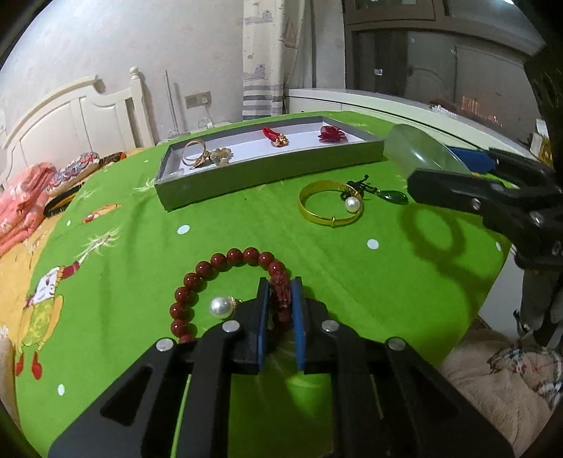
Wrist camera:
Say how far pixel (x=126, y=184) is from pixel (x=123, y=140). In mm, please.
approximately 1171 mm
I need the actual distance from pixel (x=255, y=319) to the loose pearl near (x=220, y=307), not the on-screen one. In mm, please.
approximately 37 mm
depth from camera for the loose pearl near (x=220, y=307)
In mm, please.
approximately 113 mm
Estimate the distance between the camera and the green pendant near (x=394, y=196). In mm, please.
approximately 195 mm
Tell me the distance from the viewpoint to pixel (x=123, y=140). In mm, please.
approximately 1021 mm
